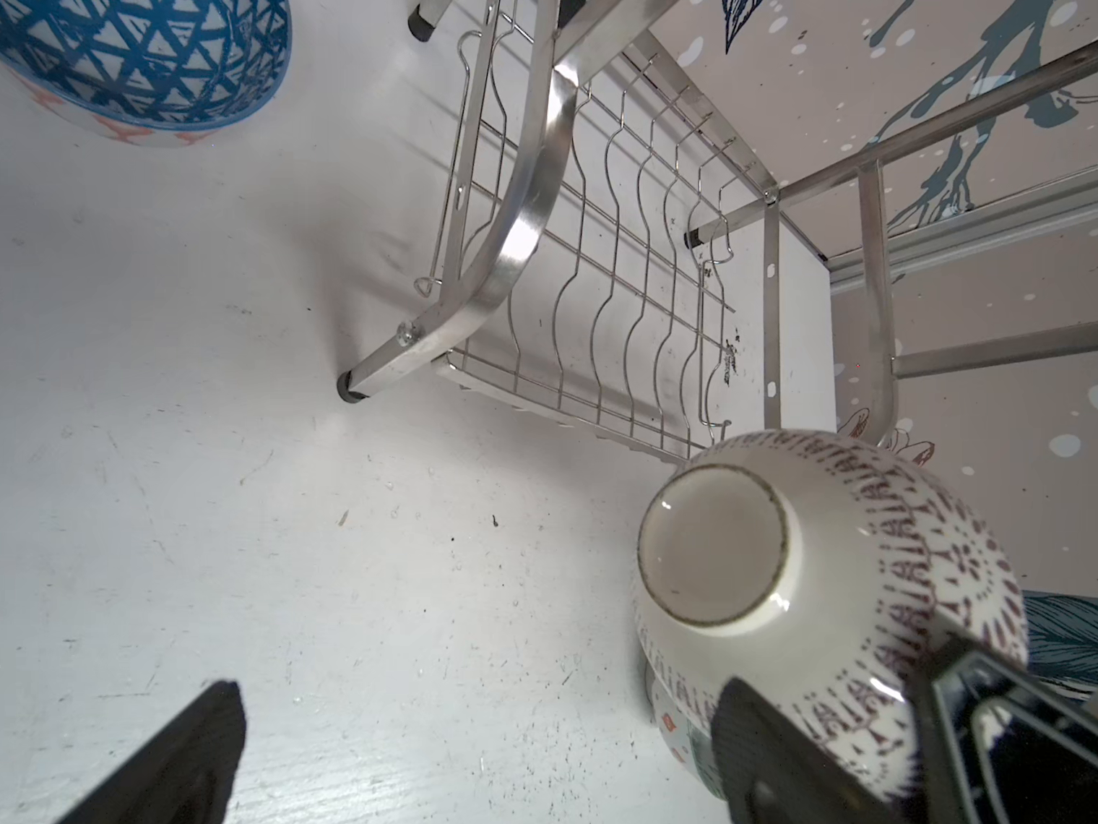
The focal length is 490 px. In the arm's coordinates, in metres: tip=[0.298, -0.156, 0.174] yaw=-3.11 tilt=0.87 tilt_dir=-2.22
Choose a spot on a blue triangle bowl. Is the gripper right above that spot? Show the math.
Blue triangle bowl: pixel (123, 60)
Where the gripper would land: (256, 596)
Offset right in the image ≈ -0.070 m
Offset up in the image ≈ 0.211 m
Image right, in the arm's axes = (cos(yaw), sin(yaw)) = (cos(-3.11), sin(-3.11)) = (-1.000, -0.032)
Image up, in the arm's axes = (-sin(yaw), cos(yaw)) = (0.032, -1.000)
Move = offset right × image right + offset up × image up = -0.070 × (-1.000, -0.032) + 0.211 × (0.032, -1.000) = (0.077, -0.209) m
Target = tip + move = (0.298, -0.156) + (0.077, -0.209) = (0.375, -0.365) m
Distance to move = √(0.077² + (-0.209)²) = 0.223 m
Lined up (within 0.02 m)? 0.223 ≥ 0.02, so no
